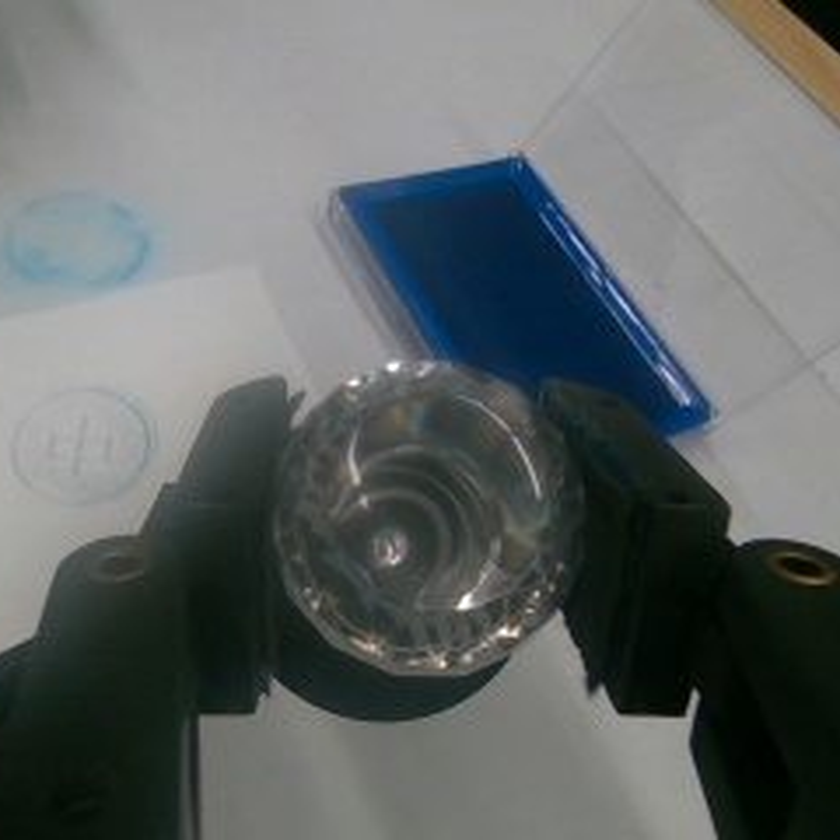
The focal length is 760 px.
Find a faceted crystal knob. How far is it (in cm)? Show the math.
Position in the image: (428, 495)
Edge pixels: (427, 365), (427, 673)
Size in pixels = 673 − 365 = 308 px
True size ≈ 3.4 cm
Distance from the camera = focal length × true size ÷ size in pixels = 760 × 3.4 ÷ 308 = 8.4 cm
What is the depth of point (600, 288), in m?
0.281
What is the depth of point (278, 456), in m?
0.088
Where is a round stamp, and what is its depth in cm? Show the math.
Position in the image: (82, 435)
Edge pixels: (15, 446), (152, 446)
Size in pixels = 152 − 15 = 137 px
True size ≈ 3.9 cm
Distance from the camera = focal length × true size ÷ size in pixels = 760 × 3.9 ÷ 137 = 21.6 cm
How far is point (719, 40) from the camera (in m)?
0.252
